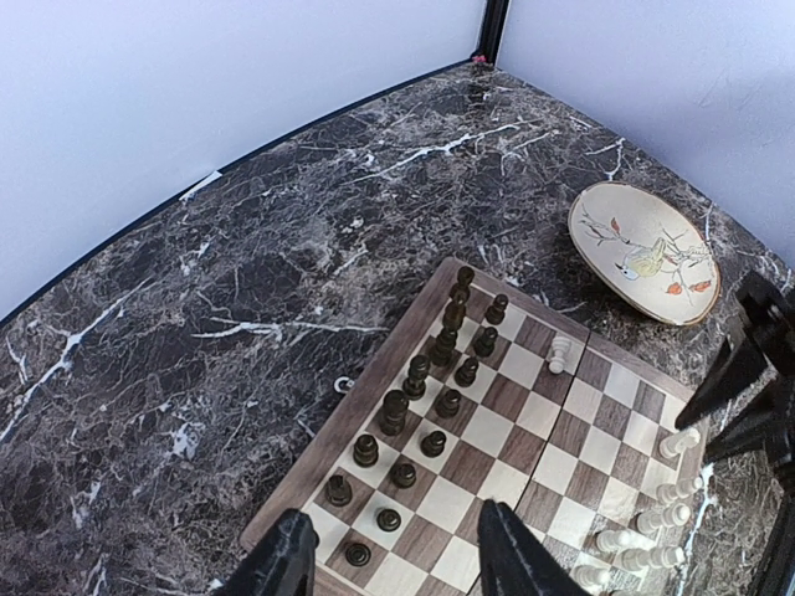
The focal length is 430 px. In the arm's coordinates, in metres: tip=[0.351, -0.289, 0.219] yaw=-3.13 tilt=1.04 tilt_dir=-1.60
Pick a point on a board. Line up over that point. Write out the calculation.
Board: at (553, 446)
Where the gripper would land: (375, 550)
Error right in the image ≈ 0.129 m
Error up in the image ≈ 0.067 m
Image right, in the arm's axes = (cos(yaw), sin(yaw)) = (cos(-3.13), sin(-3.13)) = (-1.000, -0.012)
Image up, in the arm's axes = (-sin(yaw), cos(yaw)) = (0.012, -1.000)
Move = error right · image right + error up · image up = 0.129 · (-1.000, -0.012) + 0.067 · (0.012, -1.000) = (-0.128, -0.069) m
New position = tip + move = (0.351, -0.289) + (-0.128, -0.069) = (0.223, -0.358) m
Length of the move = √((-0.128)² + (-0.069)²) = 0.145 m
Already lined up (within 0.02 m)? 0.145 ≥ 0.02, so no
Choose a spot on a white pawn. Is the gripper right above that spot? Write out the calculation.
White pawn: at (677, 443)
Where the gripper would land: (375, 550)
Error right in the image ≈ 0.228 m
Error up in the image ≈ 0.050 m
Image right, in the arm's axes = (cos(yaw), sin(yaw)) = (cos(-3.13), sin(-3.13)) = (-1.000, -0.012)
Image up, in the arm's axes = (-sin(yaw), cos(yaw)) = (0.012, -1.000)
Move = error right · image right + error up · image up = 0.228 · (-1.000, -0.012) + 0.050 · (0.012, -1.000) = (-0.227, -0.053) m
New position = tip + move = (0.351, -0.289) + (-0.227, -0.053) = (0.124, -0.342) m
Length of the move = √((-0.227)² + (-0.053)²) = 0.233 m
Lined up (within 0.02 m)? 0.233 ≥ 0.02, so no
